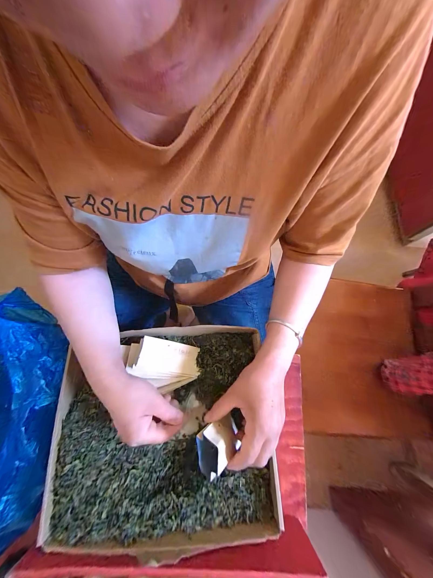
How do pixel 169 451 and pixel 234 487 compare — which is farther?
pixel 169 451

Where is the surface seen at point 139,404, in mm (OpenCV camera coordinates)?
(-107, 158, 272)

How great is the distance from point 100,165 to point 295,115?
17.7 cm

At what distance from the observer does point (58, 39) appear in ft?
0.42

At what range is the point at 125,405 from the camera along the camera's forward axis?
10.34 inches

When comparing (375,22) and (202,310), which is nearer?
(375,22)

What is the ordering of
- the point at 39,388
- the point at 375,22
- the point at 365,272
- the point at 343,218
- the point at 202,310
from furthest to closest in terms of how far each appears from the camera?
the point at 365,272 > the point at 202,310 > the point at 39,388 > the point at 343,218 > the point at 375,22

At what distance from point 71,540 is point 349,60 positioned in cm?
59.2

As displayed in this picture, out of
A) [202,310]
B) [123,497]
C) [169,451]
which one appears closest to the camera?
[123,497]

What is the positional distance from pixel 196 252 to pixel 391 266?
171.2 centimetres

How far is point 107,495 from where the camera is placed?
11.12 inches

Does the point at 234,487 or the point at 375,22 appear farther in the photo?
the point at 234,487

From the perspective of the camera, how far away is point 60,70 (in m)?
0.14

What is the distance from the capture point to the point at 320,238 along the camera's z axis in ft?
0.94

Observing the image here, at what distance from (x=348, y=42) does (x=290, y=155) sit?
70 millimetres

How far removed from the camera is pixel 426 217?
1.01m

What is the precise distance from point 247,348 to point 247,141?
0.30 meters

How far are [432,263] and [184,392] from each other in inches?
29.12

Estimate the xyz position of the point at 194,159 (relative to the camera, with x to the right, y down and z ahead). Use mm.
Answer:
(-20, -117, 180)

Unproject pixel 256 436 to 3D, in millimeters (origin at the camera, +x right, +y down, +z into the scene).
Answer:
(49, 179, 240)

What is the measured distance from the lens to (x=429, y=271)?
0.56 metres

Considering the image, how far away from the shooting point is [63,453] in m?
0.28

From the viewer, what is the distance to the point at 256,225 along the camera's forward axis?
0.24 m
